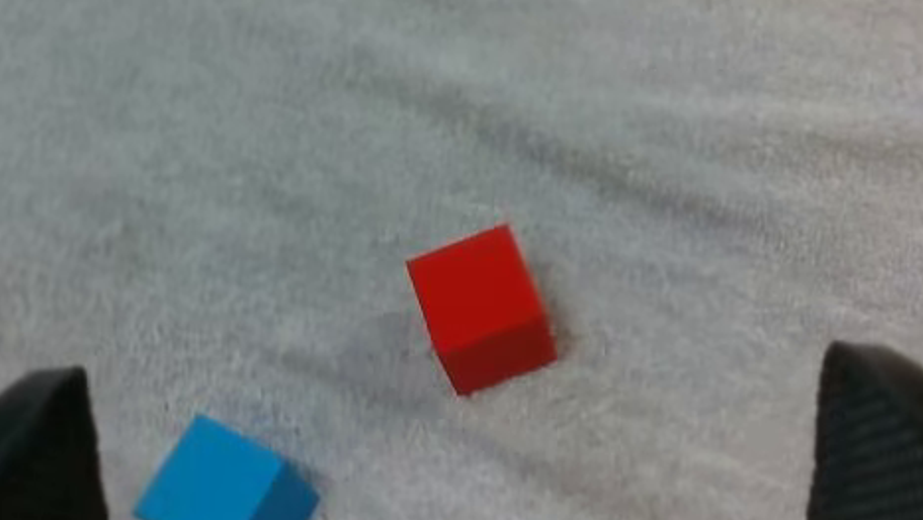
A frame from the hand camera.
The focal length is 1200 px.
I'd like the distance from the camera to the red cube near (483, 309). I need it in inches. Roughly is fine.

16 inches

the depth at the blue cube near (226, 503), in inches? Roughly is fine.

15 inches

